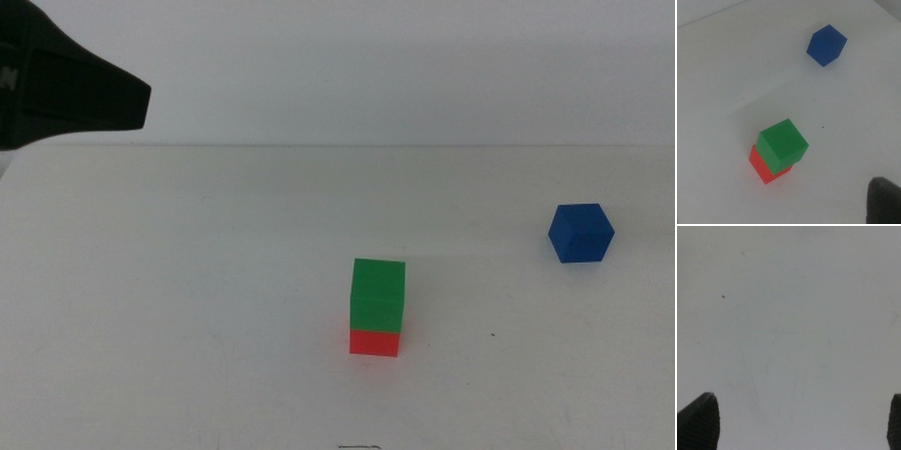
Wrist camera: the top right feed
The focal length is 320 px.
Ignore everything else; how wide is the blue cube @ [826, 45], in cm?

6.9

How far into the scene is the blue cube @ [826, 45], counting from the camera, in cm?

62.0

